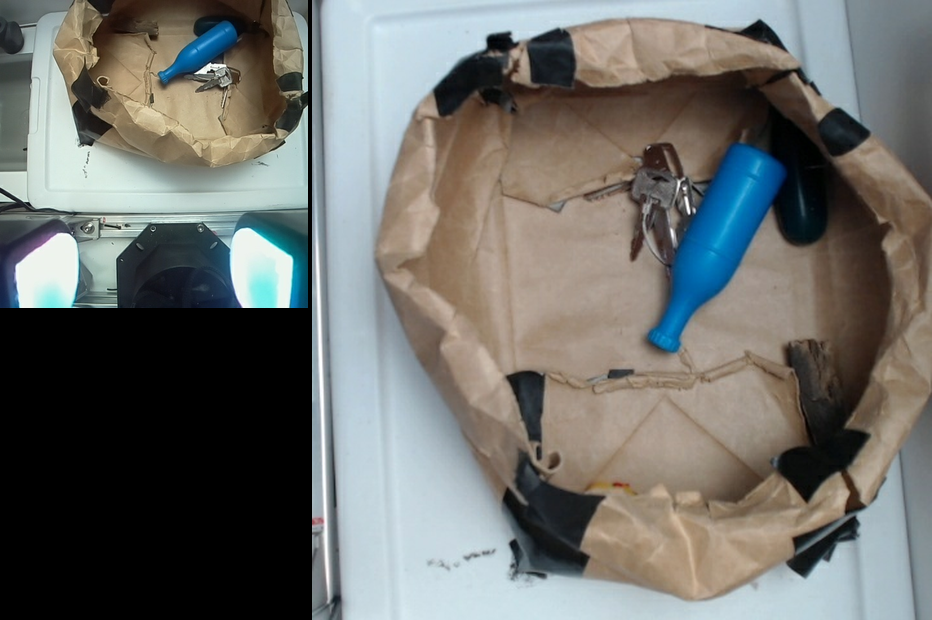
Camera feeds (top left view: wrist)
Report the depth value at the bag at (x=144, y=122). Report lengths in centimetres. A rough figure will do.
19 cm.
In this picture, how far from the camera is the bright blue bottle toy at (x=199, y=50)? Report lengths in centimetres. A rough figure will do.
27 cm.
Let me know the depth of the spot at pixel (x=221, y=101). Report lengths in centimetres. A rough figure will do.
30 cm.
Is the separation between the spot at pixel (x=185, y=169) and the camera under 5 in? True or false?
False.
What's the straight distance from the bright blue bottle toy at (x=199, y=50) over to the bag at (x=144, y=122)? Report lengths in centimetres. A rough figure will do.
15 cm.
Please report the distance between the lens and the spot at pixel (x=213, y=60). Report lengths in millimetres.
293 mm.
